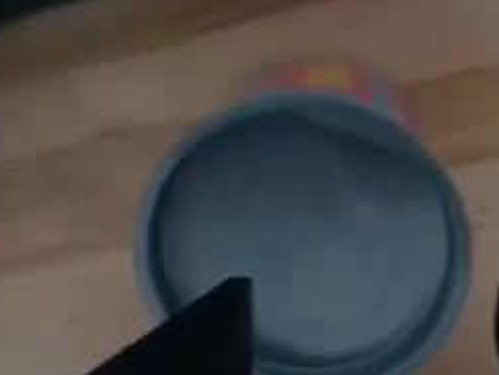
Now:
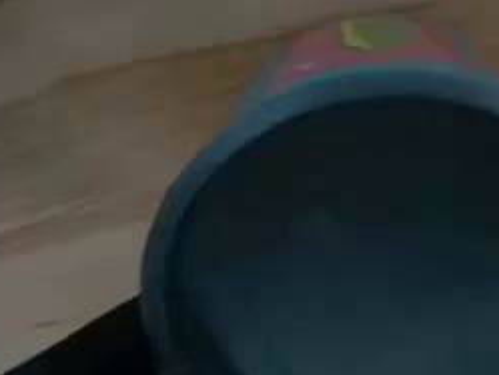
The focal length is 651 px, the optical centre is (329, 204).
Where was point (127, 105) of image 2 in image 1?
[149, 154]
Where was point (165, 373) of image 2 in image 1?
on the gripper
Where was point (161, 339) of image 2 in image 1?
on the gripper
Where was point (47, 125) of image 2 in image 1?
[86, 166]
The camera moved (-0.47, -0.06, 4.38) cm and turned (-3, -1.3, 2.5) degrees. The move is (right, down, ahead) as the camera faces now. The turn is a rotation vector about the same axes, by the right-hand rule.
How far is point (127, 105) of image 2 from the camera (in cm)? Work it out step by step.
Match in image 1: (149, 154)
Lens distortion: small
With the camera's turn undone = (149, 154) rotated by (3, 1.3, -2.5) degrees = (161, 128)
Disparity in x = 161 - 127 = 34 px
Pixels from centre = 161 - 329 = -168 px
Depth = (focal length * move right - pixels from centre * move ahead) / disparity = (651 * (-0.47) - (-168) * 4.38) / 34 = (-305.97 - (-735.84)) / 34 = 429.87 / 34 = 12.6 cm
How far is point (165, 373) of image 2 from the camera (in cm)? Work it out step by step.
Match in image 1: it moves with the camera, so can't triangulate
Estimated depth: about 8.2 cm
